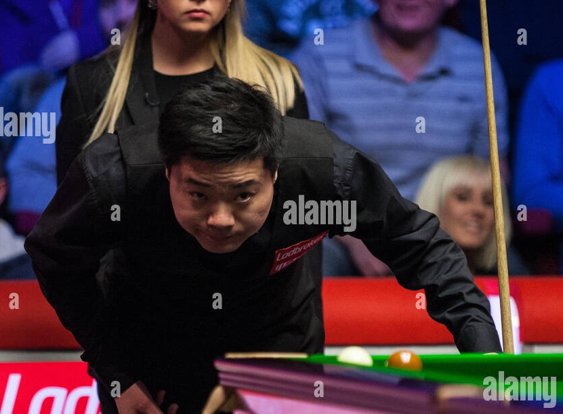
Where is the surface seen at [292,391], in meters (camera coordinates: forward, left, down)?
(2.88, -0.02, 0.29)

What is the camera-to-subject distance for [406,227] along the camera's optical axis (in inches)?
151

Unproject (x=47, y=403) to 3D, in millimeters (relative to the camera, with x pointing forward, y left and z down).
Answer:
(6392, 798, 671)

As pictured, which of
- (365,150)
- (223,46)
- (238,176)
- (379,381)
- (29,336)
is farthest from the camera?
(365,150)

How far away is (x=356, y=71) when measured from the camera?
924 centimetres

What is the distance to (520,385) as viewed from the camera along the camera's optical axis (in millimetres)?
2886

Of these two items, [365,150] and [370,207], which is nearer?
[370,207]

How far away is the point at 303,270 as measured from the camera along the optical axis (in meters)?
4.43

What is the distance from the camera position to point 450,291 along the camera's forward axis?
3798mm

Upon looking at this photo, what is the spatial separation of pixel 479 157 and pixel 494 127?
4.30 m

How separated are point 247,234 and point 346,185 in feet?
1.11

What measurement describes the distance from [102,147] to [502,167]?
5.76 metres

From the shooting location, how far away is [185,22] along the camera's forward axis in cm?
441

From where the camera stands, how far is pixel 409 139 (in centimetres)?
913

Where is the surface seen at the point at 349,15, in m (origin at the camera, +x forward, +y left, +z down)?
(9.39, -0.34, -0.96)

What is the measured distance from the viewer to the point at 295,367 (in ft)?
9.66

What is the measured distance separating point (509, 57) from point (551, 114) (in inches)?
14.5

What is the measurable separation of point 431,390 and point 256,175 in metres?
0.93

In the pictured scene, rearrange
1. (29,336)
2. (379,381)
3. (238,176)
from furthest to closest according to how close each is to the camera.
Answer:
(29,336) → (238,176) → (379,381)

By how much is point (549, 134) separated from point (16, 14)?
2.72 metres

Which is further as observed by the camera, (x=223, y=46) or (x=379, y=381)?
(x=223, y=46)

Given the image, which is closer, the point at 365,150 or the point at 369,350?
the point at 369,350

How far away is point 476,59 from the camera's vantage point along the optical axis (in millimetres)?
9366
